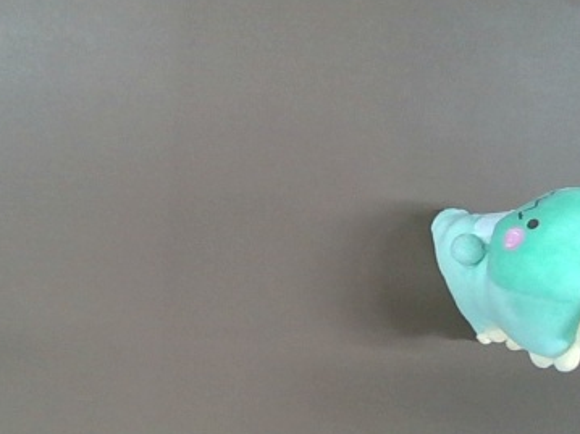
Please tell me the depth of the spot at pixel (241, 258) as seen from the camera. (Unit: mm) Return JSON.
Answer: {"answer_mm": 600}
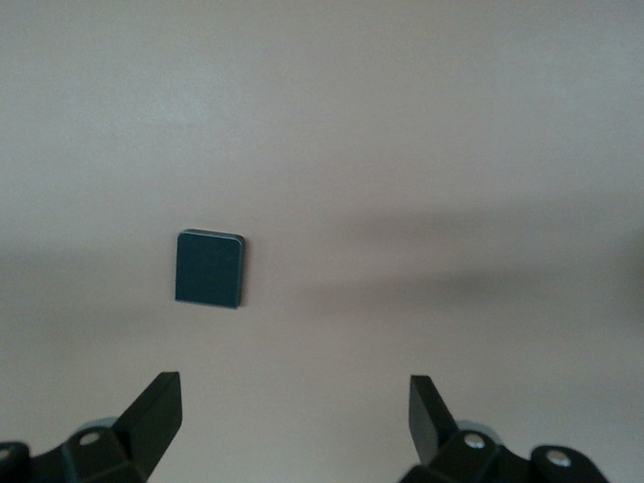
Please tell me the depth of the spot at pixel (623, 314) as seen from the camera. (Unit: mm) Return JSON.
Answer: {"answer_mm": 442}
